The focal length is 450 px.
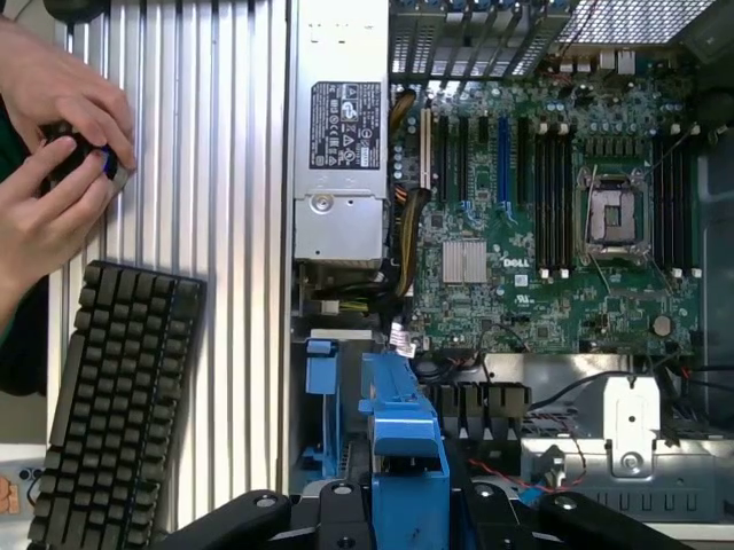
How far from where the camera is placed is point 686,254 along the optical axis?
45.4 centimetres

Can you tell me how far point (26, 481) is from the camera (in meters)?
0.557

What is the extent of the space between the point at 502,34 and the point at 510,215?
0.167 meters

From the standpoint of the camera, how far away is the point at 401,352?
399 mm

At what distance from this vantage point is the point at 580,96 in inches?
18.19

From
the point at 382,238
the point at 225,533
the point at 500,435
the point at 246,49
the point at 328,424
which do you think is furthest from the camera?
the point at 246,49

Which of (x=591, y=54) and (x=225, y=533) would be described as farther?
(x=591, y=54)

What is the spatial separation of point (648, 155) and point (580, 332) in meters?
0.198

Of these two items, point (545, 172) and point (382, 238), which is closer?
point (382, 238)

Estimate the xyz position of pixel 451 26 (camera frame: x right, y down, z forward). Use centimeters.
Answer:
(7.2, -21.4, 37.8)

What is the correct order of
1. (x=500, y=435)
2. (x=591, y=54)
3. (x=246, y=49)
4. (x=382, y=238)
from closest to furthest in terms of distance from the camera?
1. (x=382, y=238)
2. (x=500, y=435)
3. (x=591, y=54)
4. (x=246, y=49)

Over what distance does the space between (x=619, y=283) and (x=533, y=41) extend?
251 mm

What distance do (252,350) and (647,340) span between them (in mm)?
411

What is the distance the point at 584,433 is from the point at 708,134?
13.03 inches

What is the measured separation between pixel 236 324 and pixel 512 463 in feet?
0.993

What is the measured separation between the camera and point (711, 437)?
0.389 m

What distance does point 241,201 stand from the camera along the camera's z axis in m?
0.490

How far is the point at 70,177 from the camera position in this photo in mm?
423

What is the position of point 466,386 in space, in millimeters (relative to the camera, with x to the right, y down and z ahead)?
(86, 92, 390)

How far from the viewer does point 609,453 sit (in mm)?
377

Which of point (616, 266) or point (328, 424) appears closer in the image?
point (328, 424)

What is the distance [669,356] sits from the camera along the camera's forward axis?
1.406 feet

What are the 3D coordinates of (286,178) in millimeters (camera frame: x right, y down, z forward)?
(-56, -72, 317)
